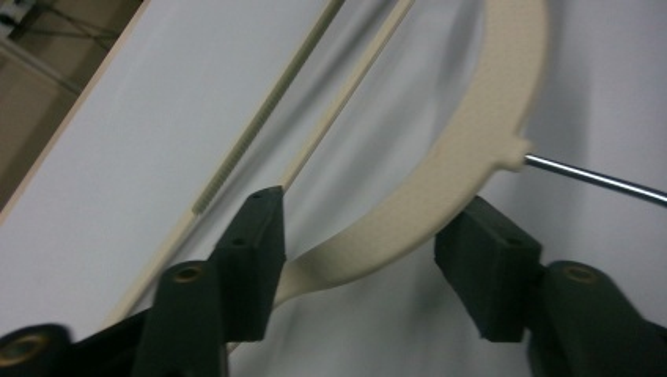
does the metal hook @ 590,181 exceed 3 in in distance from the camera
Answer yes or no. yes
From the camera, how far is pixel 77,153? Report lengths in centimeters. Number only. 30.0
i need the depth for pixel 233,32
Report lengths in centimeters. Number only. 26.3
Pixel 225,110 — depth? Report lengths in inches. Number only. 8.7
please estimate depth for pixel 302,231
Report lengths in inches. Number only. 5.9
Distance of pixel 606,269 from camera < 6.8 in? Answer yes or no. yes
